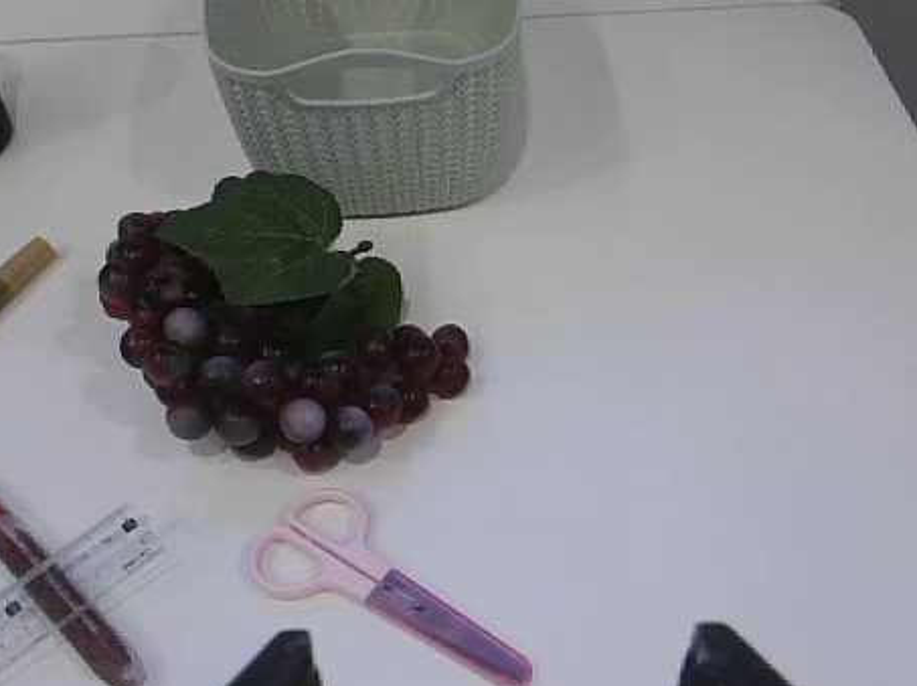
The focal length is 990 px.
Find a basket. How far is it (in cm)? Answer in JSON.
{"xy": [363, 94], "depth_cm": 45.6}
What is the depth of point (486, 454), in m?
0.425
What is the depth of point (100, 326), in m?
0.477
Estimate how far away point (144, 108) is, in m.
0.591
